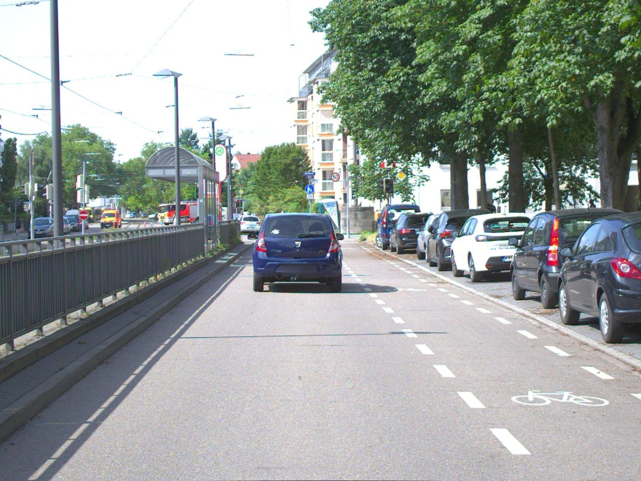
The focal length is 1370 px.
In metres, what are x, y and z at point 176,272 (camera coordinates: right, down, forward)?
(-2.74, 0.61, 26.11)

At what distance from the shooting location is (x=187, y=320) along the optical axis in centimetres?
1883

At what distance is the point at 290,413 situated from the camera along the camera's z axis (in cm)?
1052

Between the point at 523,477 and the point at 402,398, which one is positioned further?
the point at 402,398

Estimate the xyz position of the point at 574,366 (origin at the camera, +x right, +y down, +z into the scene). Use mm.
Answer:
(2567, 1269, 13869)

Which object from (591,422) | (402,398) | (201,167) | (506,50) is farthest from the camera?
(201,167)

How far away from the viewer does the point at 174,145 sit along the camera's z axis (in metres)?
38.2

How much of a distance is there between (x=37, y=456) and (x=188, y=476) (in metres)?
1.20

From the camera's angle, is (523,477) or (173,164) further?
(173,164)

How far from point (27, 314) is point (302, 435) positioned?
12.8ft

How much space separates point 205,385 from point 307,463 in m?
3.76

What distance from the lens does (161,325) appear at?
1777 centimetres

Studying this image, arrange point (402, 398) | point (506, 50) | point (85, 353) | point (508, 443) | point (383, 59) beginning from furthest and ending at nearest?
point (383, 59) > point (506, 50) > point (85, 353) > point (402, 398) > point (508, 443)

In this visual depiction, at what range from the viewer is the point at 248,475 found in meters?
8.02

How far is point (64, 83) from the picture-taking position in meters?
15.7

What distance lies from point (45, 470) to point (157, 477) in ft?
2.32

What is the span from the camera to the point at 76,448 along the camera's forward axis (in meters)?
8.82

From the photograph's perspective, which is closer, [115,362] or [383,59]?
[115,362]

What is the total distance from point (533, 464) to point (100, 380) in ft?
16.0

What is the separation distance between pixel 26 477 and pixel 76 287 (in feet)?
23.7

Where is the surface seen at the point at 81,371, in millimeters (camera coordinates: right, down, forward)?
(-2071, 1130, 11897)

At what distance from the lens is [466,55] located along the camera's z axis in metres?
33.1

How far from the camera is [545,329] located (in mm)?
17934
